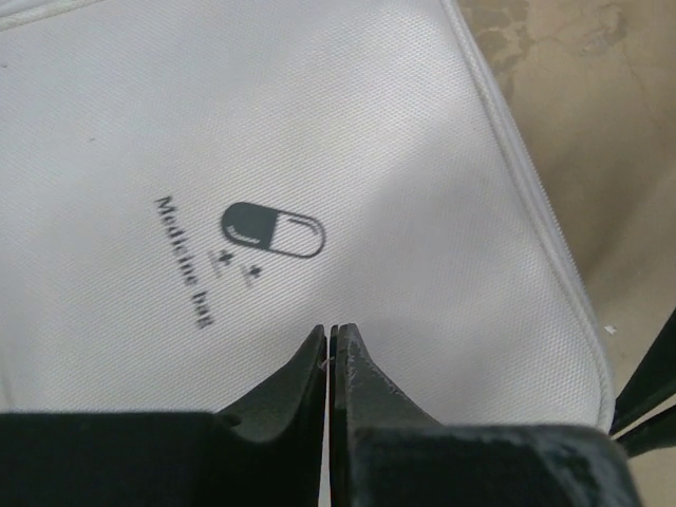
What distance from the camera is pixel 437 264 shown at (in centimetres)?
17.0

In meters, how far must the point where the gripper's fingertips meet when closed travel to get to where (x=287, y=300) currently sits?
0.022

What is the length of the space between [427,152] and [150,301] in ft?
0.364

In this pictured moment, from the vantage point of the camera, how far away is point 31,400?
0.522 feet

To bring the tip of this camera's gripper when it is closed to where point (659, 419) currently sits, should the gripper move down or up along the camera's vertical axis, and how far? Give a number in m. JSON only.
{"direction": "down", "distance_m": 0.031}

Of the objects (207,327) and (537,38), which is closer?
(207,327)

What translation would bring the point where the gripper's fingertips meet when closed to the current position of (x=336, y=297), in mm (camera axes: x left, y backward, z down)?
(0, -10, -11)

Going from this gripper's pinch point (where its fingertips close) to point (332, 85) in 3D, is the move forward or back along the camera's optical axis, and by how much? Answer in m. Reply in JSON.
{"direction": "forward", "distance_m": 0.019}

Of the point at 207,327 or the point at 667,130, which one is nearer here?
the point at 207,327

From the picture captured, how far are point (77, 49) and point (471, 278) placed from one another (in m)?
0.173

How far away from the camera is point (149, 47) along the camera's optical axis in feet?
0.571

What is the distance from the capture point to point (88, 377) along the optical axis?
0.158 meters

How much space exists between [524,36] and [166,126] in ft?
0.783

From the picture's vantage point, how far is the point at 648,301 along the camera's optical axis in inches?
10.23

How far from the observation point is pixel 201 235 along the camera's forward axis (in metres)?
0.159

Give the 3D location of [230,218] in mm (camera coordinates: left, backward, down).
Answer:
(37, -159, -12)

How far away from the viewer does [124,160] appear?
0.165 meters

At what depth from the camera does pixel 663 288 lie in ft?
0.855

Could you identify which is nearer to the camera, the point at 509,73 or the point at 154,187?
the point at 154,187

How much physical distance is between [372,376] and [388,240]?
7.1cm

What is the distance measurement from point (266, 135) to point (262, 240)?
38 mm

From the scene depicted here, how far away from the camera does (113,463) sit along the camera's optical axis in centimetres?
3.2

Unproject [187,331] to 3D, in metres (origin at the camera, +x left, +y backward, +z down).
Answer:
(0.051, -0.157, 0.027)

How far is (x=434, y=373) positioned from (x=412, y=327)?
0.061 ft

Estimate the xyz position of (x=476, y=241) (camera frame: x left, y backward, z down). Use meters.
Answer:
(-0.053, -0.172, -0.005)
